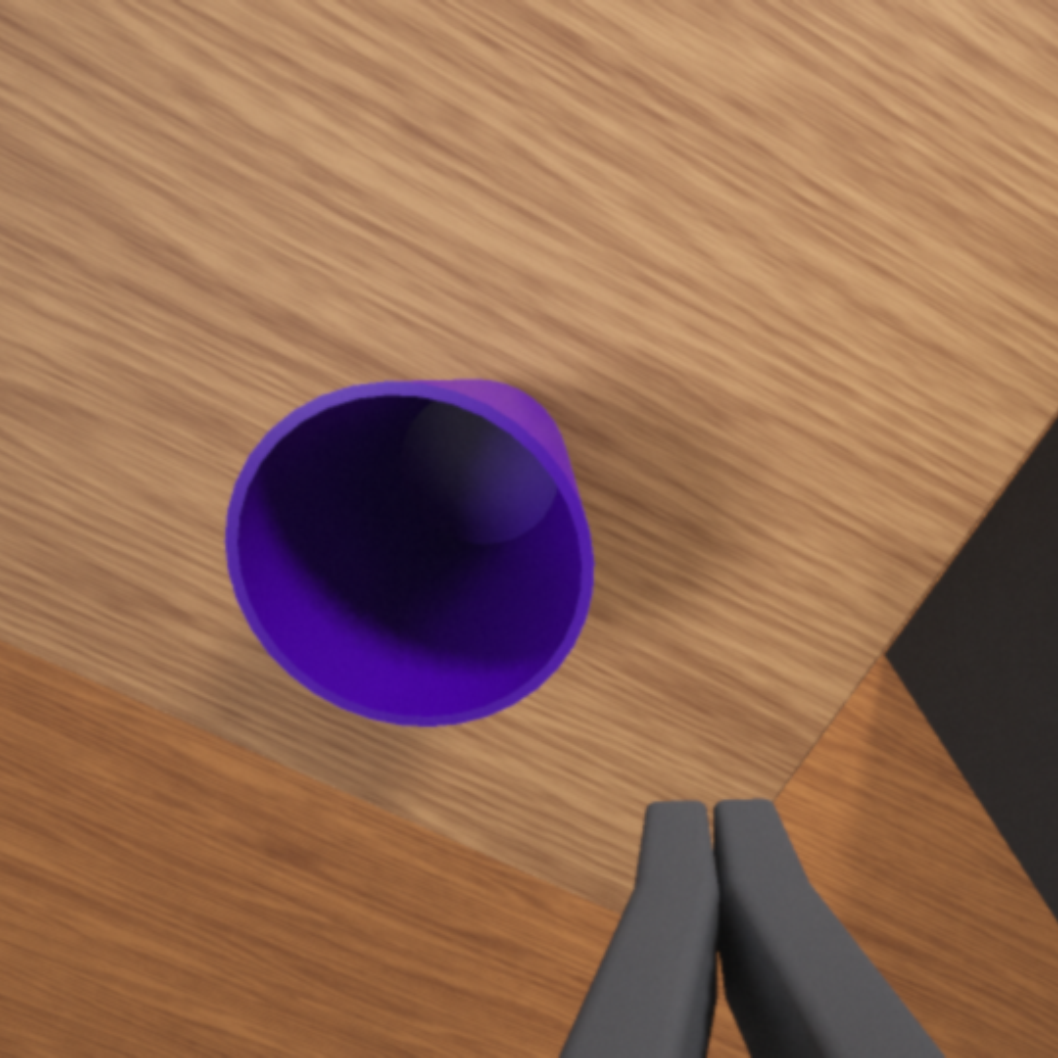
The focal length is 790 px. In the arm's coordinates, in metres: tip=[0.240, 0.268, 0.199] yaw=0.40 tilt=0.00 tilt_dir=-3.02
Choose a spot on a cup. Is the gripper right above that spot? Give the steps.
Cup: at (414, 549)
Where the gripper would land: (663, 518)
Error right in the image ≈ -0.086 m
Error up in the image ≈ -0.001 m
Image right, in the arm's axes = (cos(yaw), sin(yaw)) = (cos(0.40), sin(0.40)) = (0.921, 0.389)
Image up, in the arm's axes = (-sin(yaw), cos(yaw)) = (-0.389, 0.921)
Move = error right · image right + error up · image up = -0.086 · (0.921, 0.389) + (-0.001) · (-0.389, 0.921) = (-0.079, -0.034) m
Target = tip + move = (0.240, 0.268) + (-0.079, -0.034) = (0.161, 0.234) m
Length of the move = √((-0.079)² + (-0.034)²) = 0.086 m
Lined up (within 0.02 m)? 0.086 ≥ 0.02, so no
